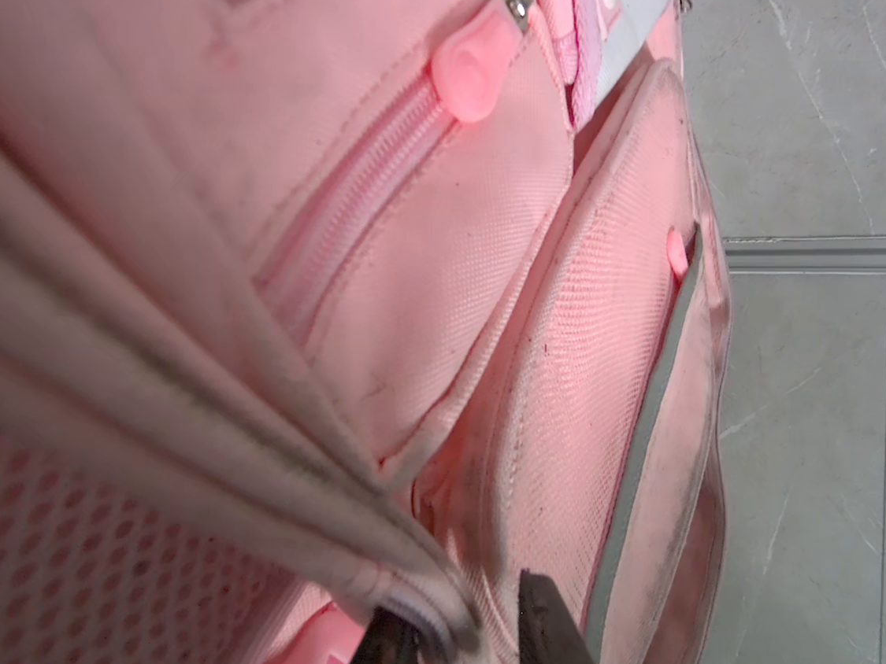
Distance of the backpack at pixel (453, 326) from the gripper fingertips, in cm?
5.1 cm
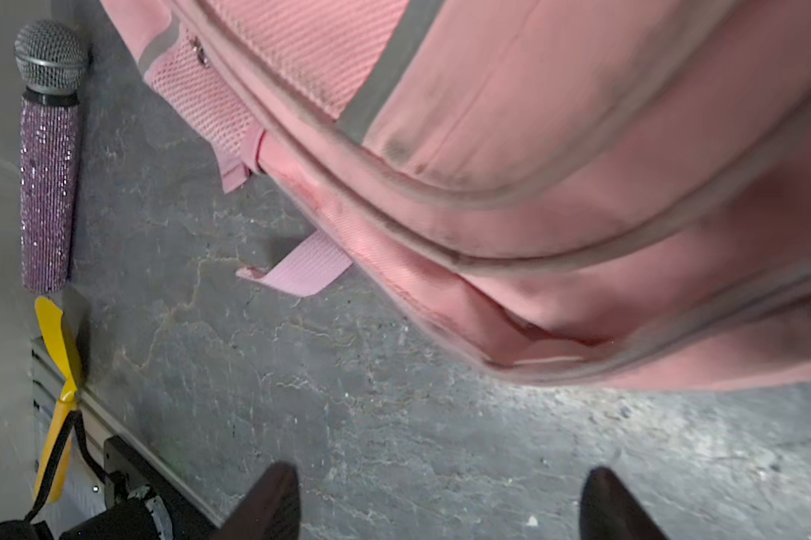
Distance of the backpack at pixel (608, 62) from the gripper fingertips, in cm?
8.8 cm
